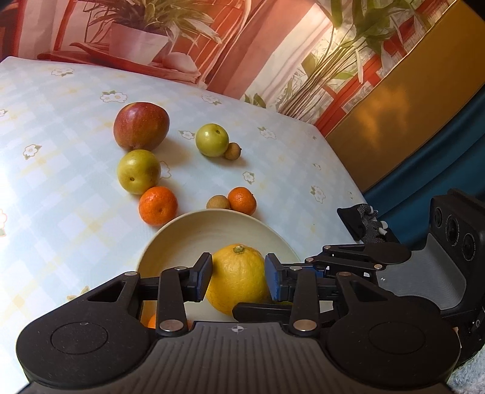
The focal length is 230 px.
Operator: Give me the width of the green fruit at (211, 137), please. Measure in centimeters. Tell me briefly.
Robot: Width-wise, the green fruit at (211, 137) comes in at 4.6 cm.
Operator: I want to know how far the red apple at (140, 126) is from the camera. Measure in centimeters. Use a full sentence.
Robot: The range from the camera to the red apple at (140, 126) is 22.3 cm.
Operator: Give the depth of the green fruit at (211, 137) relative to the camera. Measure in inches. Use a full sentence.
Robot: The green fruit at (211, 137) lies at roughly 11.6 in from the camera.
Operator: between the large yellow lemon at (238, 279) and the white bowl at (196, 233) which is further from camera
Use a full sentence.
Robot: For the large yellow lemon at (238, 279) versus the white bowl at (196, 233), the deeper object is the white bowl.
